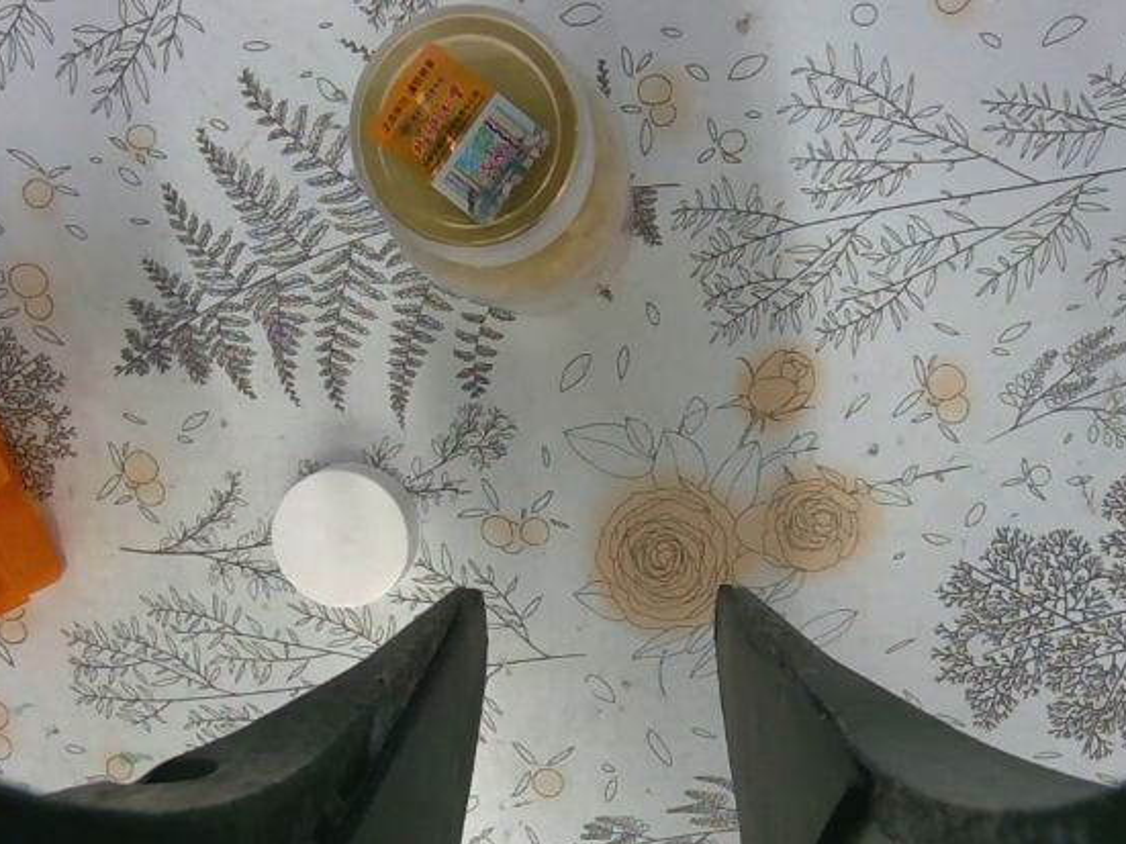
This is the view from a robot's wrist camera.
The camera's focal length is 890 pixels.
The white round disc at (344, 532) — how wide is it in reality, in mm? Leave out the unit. 41
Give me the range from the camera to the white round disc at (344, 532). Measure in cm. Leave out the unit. 24.3
